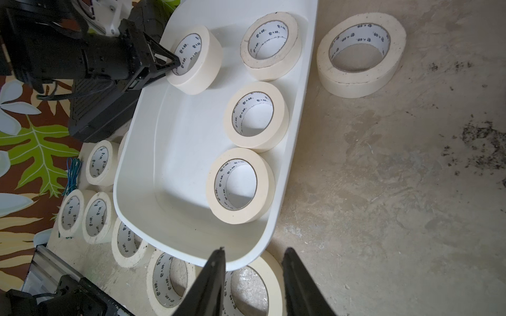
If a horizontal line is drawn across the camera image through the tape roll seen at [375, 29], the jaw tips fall below it.
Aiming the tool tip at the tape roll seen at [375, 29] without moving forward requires 7.3 inches right and 5.2 inches up.
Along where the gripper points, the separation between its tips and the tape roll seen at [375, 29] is 10.4 inches.
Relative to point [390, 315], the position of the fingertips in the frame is higher.
